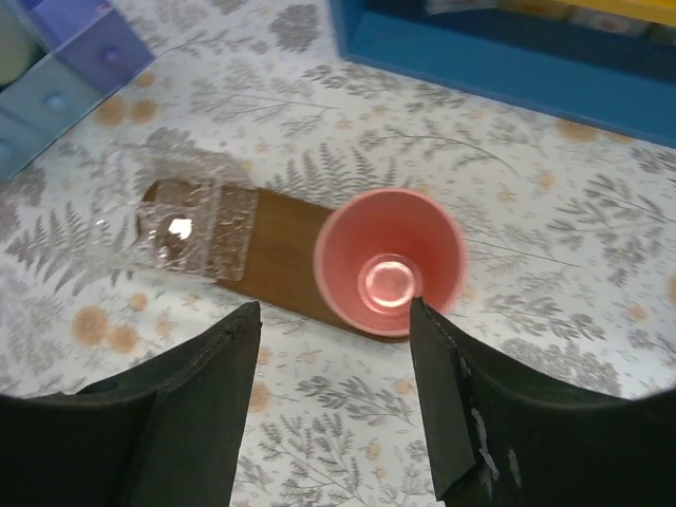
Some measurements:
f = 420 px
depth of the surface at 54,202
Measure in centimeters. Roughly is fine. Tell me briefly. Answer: Somewhere near 45 cm.
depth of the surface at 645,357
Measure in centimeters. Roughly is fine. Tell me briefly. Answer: Somewhere near 35 cm.
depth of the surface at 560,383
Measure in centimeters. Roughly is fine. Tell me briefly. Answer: Somewhere near 8 cm.
